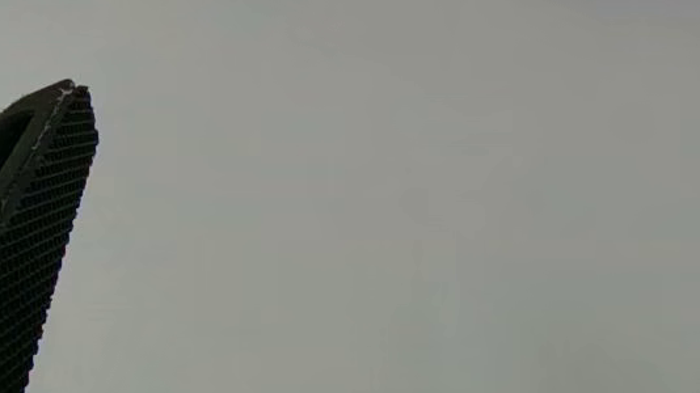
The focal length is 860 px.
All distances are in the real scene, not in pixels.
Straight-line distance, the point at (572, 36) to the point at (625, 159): 3.5 in.
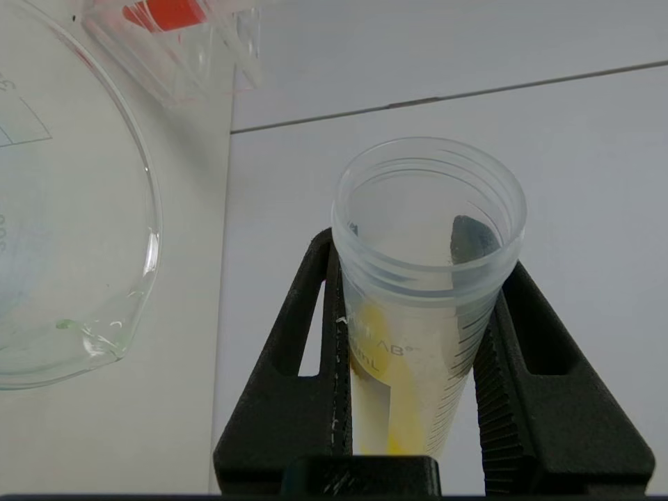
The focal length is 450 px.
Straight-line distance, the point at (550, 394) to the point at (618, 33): 16.6 in.
